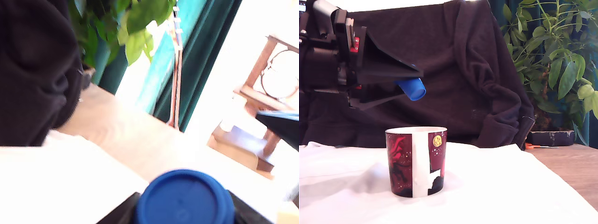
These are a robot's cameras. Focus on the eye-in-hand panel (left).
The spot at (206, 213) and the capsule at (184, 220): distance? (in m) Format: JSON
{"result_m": 0.008}
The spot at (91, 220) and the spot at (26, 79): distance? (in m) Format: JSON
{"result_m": 0.167}
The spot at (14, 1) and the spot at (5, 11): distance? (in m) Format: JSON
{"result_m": 0.014}
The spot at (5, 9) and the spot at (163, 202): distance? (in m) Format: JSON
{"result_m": 0.295}
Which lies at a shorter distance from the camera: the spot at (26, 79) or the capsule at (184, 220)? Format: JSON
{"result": "capsule at (184, 220)"}
